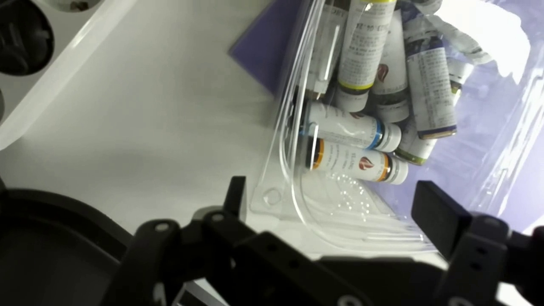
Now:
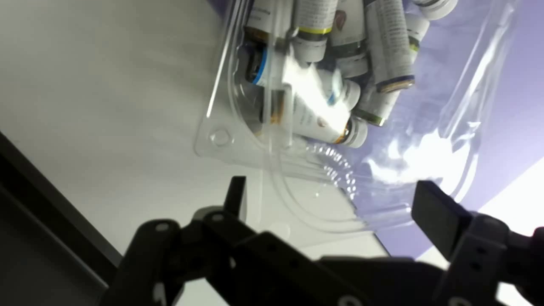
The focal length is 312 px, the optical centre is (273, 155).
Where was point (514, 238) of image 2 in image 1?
on the gripper
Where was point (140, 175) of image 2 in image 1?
hidden
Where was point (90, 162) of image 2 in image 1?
hidden
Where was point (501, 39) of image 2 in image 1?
out of view
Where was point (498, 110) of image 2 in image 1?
out of view
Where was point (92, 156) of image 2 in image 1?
hidden
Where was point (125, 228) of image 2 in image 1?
hidden
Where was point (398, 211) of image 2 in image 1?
hidden
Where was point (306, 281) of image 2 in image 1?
on the gripper
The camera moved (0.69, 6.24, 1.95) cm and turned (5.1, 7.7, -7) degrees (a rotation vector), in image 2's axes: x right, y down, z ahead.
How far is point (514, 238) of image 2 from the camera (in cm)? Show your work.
Same point in image 1: it moves with the camera, so can't triangulate
Depth ~ 11.4 cm
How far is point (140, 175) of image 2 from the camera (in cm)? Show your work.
Same point in image 1: hidden, so can't triangulate
Depth ~ 22.1 cm
